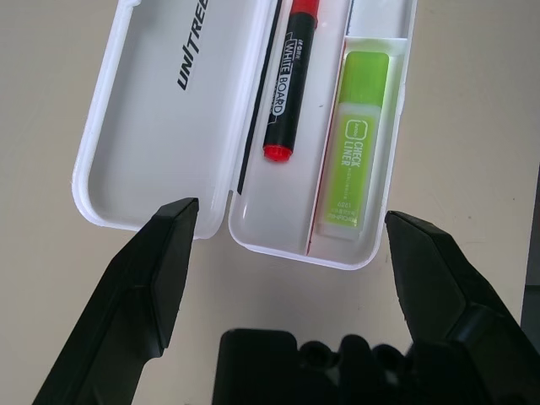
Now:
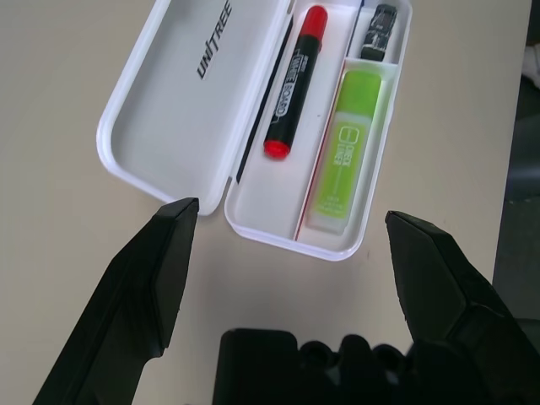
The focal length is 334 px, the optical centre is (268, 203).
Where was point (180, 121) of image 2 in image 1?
[166, 144]
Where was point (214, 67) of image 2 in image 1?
[196, 73]
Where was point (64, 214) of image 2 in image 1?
[66, 241]
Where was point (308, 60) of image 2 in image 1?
[303, 44]
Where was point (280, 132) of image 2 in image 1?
[279, 134]
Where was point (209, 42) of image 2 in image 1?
[187, 46]
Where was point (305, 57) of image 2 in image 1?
[300, 42]
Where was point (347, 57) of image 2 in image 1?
[347, 35]
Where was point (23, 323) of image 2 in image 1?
[44, 355]
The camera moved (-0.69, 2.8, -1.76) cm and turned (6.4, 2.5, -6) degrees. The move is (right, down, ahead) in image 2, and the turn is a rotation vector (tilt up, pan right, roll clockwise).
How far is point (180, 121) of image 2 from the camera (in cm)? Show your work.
In image 1: (166, 144)
Lens distortion: small
With the camera's turn undone = (166, 144) rotated by (-6.4, -2.5, 6) degrees = (156, 170)
Shift in y = 170 − 121 = 49 px
Pixels from centre = 170 − 203 = -33 px
Depth = (focal length × move down − pixels from centre × move ahead) / shift = (334 × 2.8 − (-33) × (-1.76)) / 49 = (935.2 − 58.08) / 49 = 877.12 / 49 = 17.9 cm
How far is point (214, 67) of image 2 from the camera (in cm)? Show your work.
In image 1: (196, 73)
Lens distortion: small
With the camera's turn undone = (196, 73) rotated by (-6.4, -2.5, 6) degrees = (195, 106)
Shift in y = 106 − 67 = 39 px
Pixels from centre = 106 − 203 = -97 px
Depth = (focal length × move down − pixels from centre × move ahead) / shift = (334 × 2.8 − (-97) × (-1.76)) / 39 = (935.2 − 170.72) / 39 = 764.48 / 39 = 19.6 cm
